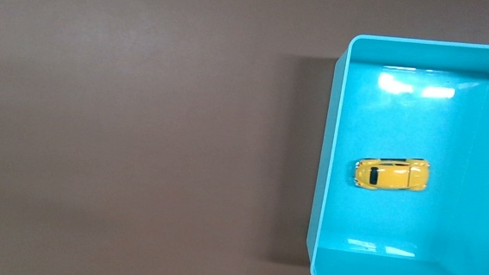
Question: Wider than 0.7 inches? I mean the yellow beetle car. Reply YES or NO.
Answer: YES

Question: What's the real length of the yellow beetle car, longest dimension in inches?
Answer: 4.1

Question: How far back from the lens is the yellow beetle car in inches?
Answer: 19.1

